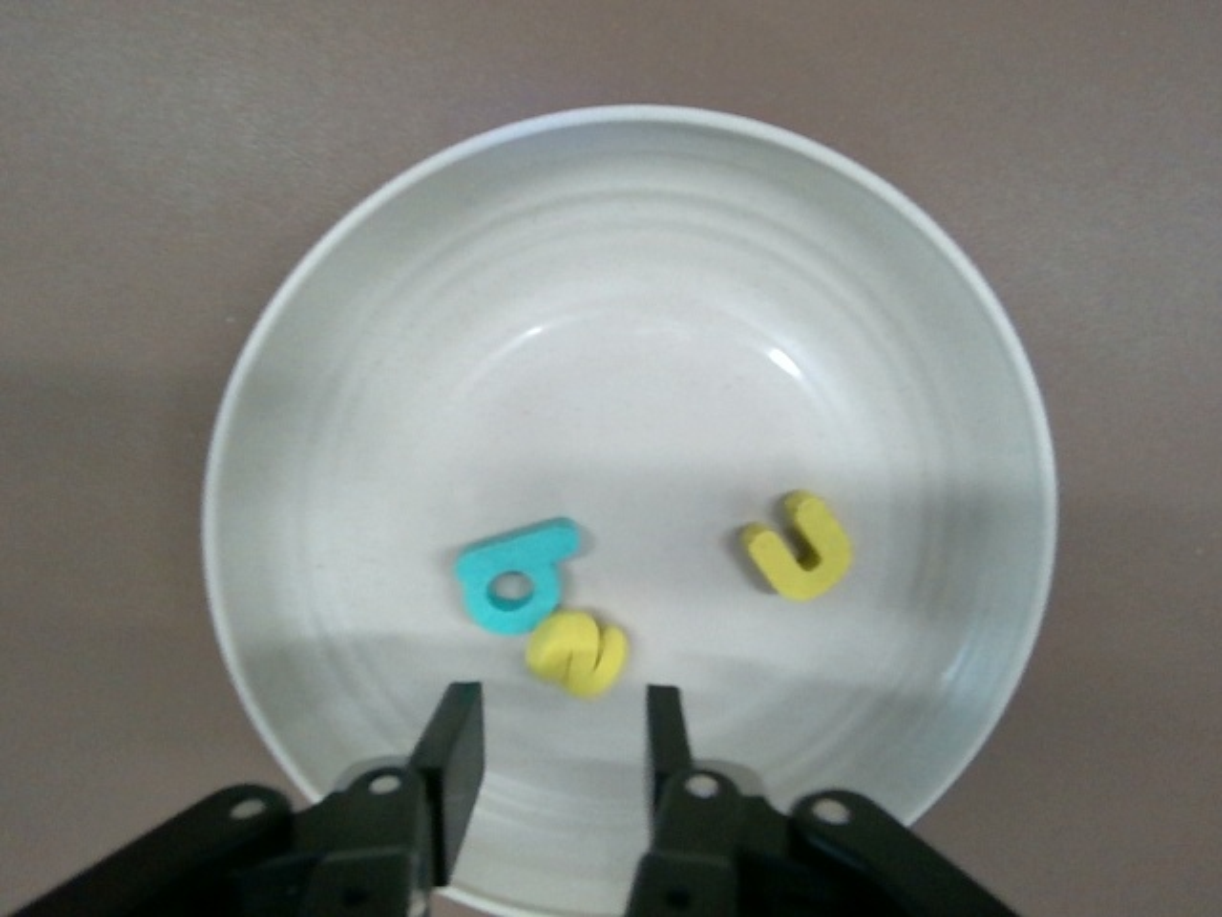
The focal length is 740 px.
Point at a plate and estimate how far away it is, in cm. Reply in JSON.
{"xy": [638, 323], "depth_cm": 18.3}
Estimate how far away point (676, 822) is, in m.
0.108
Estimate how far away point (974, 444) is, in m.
0.180
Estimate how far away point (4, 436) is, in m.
0.185
